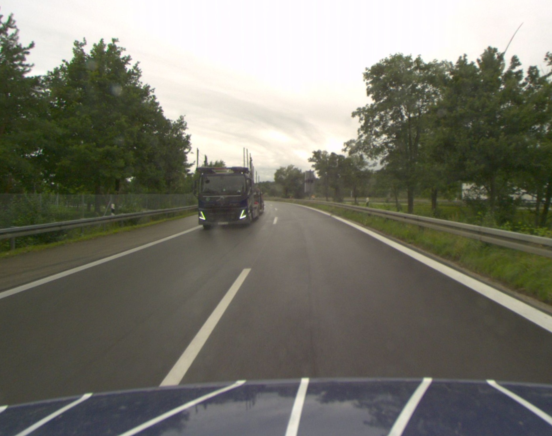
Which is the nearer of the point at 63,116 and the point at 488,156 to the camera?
the point at 488,156

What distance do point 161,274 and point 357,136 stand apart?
81.4 ft

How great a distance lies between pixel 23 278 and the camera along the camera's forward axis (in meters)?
8.87

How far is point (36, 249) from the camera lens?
13.6 metres

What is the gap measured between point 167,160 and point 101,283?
29.6m

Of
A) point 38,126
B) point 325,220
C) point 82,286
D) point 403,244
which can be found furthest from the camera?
point 325,220

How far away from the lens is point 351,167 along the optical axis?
163 ft

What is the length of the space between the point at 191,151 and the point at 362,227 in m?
35.2

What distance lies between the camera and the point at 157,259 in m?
10.5

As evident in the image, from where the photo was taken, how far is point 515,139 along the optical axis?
13.5 metres

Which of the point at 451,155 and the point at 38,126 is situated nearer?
the point at 451,155

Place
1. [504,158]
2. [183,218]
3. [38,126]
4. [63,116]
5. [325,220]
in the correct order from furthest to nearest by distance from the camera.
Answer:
[183,218], [63,116], [325,220], [38,126], [504,158]

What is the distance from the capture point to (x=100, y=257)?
11106 mm

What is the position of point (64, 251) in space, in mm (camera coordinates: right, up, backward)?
(-6992, -1086, -12900)

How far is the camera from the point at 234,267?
8680mm

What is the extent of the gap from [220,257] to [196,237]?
5693 millimetres

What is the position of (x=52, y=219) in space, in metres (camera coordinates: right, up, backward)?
(-9.00, -0.01, -15.64)

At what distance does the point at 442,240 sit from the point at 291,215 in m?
17.4

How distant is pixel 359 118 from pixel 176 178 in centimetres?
2000

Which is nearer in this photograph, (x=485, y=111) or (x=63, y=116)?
(x=485, y=111)

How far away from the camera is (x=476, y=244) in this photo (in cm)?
756

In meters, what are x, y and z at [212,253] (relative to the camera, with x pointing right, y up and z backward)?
(-1.82, -1.02, -11.03)

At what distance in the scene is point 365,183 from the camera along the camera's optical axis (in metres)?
60.2
